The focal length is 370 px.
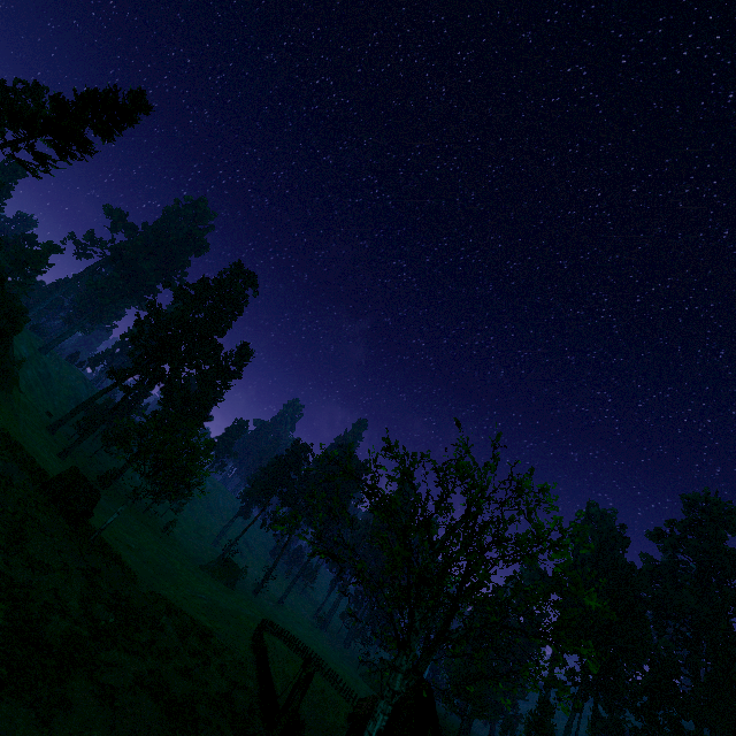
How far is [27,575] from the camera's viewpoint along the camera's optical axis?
664 inches

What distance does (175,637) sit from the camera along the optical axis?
76.3 feet

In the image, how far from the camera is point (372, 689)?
65500mm

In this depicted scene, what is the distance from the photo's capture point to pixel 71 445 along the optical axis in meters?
47.5

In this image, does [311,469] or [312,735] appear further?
[312,735]

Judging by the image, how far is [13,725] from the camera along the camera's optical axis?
10242 mm

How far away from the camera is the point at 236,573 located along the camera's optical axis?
2525 inches

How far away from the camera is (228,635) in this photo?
32969mm

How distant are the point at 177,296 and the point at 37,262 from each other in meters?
35.0

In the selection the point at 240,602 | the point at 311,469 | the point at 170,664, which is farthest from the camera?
the point at 240,602

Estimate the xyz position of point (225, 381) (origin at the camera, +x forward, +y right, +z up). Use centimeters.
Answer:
(6756, -2607, -243)

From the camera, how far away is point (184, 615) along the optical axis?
29.3 metres

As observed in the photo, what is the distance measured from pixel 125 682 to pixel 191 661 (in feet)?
24.7

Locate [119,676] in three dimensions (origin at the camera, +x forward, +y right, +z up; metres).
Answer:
(15.34, -10.38, -12.87)

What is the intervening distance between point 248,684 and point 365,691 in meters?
45.2

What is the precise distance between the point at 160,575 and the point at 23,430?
65.8 feet

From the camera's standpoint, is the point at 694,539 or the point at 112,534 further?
the point at 694,539

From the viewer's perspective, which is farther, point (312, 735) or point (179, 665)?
point (312, 735)

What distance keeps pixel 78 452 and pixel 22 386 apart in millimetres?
15805

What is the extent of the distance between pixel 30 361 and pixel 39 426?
31601 mm

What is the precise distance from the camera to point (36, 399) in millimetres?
67312

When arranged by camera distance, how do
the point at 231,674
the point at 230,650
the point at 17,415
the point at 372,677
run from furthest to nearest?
the point at 372,677 → the point at 17,415 → the point at 230,650 → the point at 231,674

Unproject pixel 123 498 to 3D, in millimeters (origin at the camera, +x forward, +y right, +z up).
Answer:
(61438, -40798, -21791)
